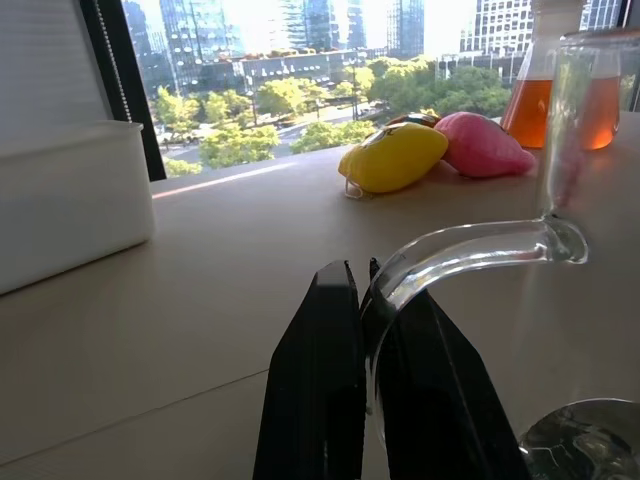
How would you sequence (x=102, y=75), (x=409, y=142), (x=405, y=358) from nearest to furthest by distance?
(x=405, y=358) < (x=409, y=142) < (x=102, y=75)

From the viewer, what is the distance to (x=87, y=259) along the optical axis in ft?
1.015

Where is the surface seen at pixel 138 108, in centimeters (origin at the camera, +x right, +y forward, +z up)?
(-32.1, 67.0, 23.5)

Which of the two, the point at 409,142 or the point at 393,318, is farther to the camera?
the point at 409,142

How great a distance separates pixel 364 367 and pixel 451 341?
0.058ft

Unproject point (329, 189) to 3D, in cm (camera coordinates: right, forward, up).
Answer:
(0.6, 43.9, 6.0)

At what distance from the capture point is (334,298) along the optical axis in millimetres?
75

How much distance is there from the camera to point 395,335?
7.0cm

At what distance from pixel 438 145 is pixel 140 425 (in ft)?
1.124

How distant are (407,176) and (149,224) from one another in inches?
9.61

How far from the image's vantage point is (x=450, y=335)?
0.070m

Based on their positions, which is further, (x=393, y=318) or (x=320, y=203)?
(x=320, y=203)

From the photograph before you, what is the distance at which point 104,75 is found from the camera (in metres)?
0.647

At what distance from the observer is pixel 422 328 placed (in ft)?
0.231

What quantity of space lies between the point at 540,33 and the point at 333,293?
0.479 meters

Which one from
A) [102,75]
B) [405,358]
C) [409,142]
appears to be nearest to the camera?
[405,358]

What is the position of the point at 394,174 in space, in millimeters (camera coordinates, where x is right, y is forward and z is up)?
(69, 383, 68)

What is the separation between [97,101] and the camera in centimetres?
64.9

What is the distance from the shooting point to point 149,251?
337mm

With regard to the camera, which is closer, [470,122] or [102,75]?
[470,122]

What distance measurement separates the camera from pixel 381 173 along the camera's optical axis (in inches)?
15.08

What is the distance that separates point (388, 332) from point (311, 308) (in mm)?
15
